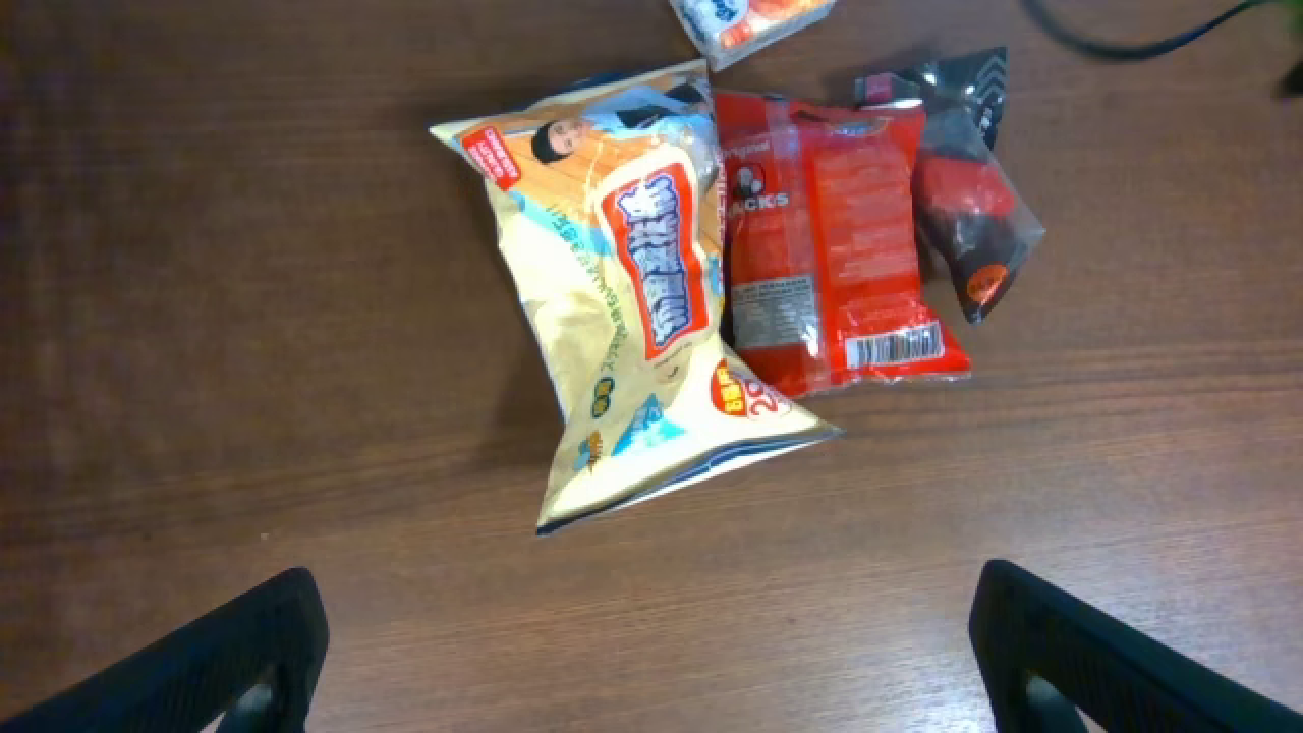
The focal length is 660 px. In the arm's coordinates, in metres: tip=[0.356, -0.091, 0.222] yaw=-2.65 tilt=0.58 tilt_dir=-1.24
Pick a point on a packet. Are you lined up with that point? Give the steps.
Packet: pixel (980, 224)
Spot straight below the gripper: (607, 497)
Error right in the picture ≈ 0.185 m
Error up in the picture ≈ 0.132 m
Picture right, in the arm's axes = (cos(yaw), sin(yaw)) = (cos(-2.65), sin(-2.65)) = (-0.882, -0.472)
Picture up, in the arm's axes = (-sin(yaw), cos(yaw)) = (0.472, -0.882)
Move = error right * picture right + error up * picture up = 0.185 * (-0.882, -0.472) + 0.132 * (0.472, -0.882) = (-0.101, -0.204) m
Target = tip + move = (0.356, -0.091) + (-0.101, -0.204) = (0.255, -0.295) m
Distance to move = sqrt((-0.101)^2 + (-0.204)^2) = 0.228 m
Lined up (within 0.02 m)? 0.228 >= 0.02, so no
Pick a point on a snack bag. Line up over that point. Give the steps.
Snack bag: pixel (599, 161)
Spot straight below the gripper: (607, 497)
Error right in the picture ≈ -0.005 m
Error up in the picture ≈ 0.142 m
Picture right, in the arm's axes = (cos(yaw), sin(yaw)) = (cos(-2.65), sin(-2.65)) = (-0.882, -0.472)
Picture up, in the arm's axes = (-sin(yaw), cos(yaw)) = (0.472, -0.882)
Move = error right * picture right + error up * picture up = -0.005 * (-0.882, -0.472) + 0.142 * (0.472, -0.882) = (0.071, -0.123) m
Target = tip + move = (0.356, -0.091) + (0.071, -0.123) = (0.427, -0.214) m
Distance to move = sqrt(0.071^2 + (-0.123)^2) = 0.142 m
Lined up to begin with (within 0.02 m)? 0.142 >= 0.02, so no
